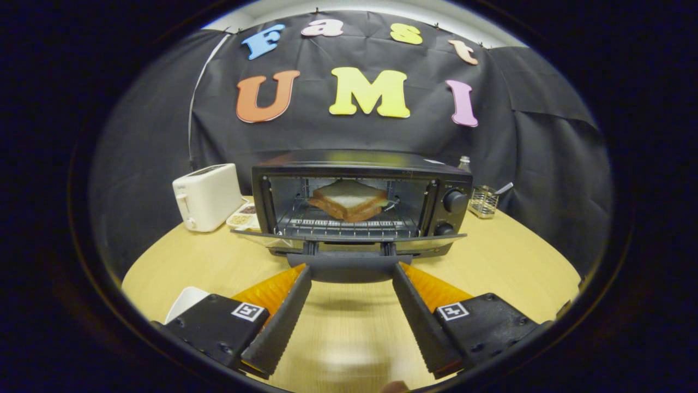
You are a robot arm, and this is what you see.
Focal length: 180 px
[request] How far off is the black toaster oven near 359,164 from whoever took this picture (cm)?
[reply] 21.9 centimetres
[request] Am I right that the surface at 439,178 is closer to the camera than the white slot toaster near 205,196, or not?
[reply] yep
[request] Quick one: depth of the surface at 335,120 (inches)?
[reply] 25.4 inches
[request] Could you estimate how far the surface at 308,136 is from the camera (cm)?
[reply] 65.5 centimetres
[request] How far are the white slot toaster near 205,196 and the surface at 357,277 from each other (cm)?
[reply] 39.3 centimetres
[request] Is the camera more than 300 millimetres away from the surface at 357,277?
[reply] nope
